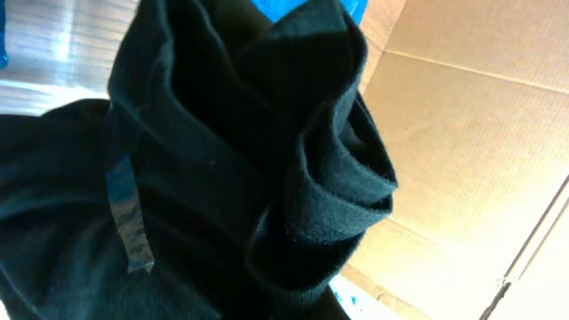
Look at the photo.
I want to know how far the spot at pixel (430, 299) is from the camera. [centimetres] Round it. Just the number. 70
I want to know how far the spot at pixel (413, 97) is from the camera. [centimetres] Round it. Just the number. 71
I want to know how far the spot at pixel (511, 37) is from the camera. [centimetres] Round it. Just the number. 60
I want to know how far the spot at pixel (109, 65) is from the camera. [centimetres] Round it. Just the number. 27
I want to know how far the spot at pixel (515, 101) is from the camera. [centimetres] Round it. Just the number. 60
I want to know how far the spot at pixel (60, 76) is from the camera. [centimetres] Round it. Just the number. 24
